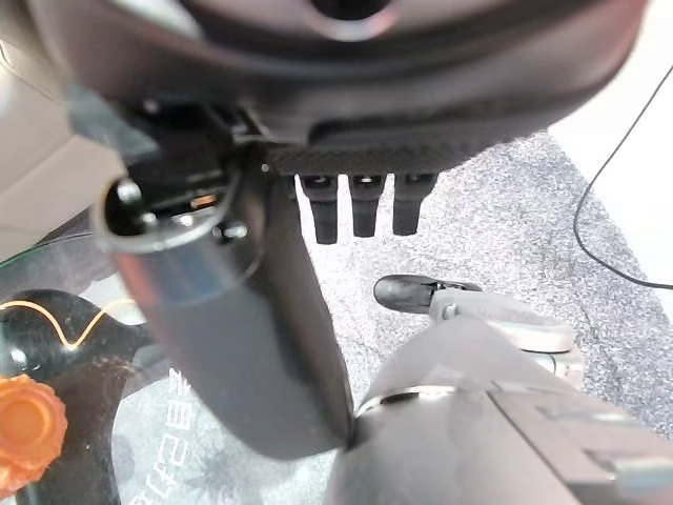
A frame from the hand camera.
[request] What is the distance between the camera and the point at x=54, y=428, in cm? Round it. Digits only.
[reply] 27
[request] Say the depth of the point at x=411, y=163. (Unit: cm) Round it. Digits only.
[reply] 8
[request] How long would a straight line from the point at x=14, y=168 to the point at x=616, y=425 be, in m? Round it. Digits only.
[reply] 0.74
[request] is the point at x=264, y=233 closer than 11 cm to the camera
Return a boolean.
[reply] True
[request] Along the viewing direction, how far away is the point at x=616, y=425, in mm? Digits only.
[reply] 70
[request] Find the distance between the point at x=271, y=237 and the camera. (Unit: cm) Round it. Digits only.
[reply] 7
